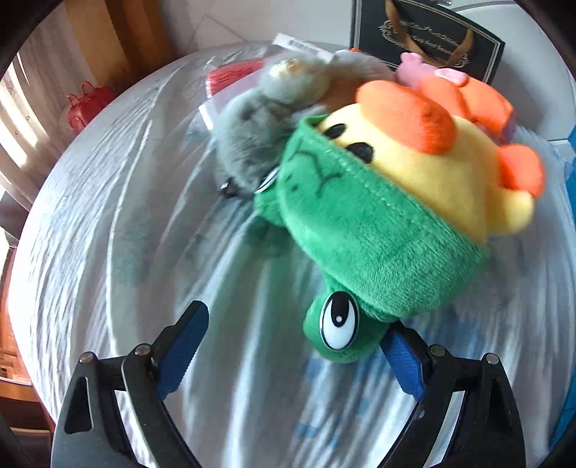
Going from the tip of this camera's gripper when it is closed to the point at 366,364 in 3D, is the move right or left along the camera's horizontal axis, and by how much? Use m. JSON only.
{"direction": "right", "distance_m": 0.048}

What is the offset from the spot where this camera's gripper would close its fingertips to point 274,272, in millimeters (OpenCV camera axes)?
(-8, -16, 12)

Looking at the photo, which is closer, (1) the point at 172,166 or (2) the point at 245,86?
(2) the point at 245,86

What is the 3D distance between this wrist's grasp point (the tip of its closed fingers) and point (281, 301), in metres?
0.005

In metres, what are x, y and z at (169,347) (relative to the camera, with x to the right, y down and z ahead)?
(-0.046, 0.040, 0.070)

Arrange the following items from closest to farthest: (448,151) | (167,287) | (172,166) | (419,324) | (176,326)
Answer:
(448,151) → (176,326) → (419,324) → (167,287) → (172,166)

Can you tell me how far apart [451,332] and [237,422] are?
15.4 centimetres

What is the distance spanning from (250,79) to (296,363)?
0.707ft

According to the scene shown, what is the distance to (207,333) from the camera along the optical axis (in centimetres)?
12.7

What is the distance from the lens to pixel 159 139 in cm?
21.6

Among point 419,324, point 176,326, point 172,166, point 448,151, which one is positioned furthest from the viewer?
point 172,166

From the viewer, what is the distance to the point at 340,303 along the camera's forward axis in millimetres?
84

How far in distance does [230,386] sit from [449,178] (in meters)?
0.153

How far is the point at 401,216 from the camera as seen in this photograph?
6.4cm

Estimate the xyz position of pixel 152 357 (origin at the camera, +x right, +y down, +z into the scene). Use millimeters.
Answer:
(-50, 42, 63)

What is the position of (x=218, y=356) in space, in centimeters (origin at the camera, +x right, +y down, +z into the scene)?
(-4.3, 7.1, 12.1)

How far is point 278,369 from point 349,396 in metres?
0.046

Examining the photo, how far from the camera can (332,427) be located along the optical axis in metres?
0.097

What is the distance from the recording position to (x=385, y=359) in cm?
11.3

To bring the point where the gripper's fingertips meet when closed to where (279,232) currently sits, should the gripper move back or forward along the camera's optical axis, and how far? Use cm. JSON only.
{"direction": "forward", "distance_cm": 2.3}

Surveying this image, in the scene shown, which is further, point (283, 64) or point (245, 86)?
point (245, 86)

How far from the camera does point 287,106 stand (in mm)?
119

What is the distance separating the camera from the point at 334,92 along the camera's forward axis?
0.113 metres

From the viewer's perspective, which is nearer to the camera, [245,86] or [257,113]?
[257,113]

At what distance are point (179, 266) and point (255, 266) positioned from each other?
0.191ft

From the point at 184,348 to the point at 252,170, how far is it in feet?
0.356

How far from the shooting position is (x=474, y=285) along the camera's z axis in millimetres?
125
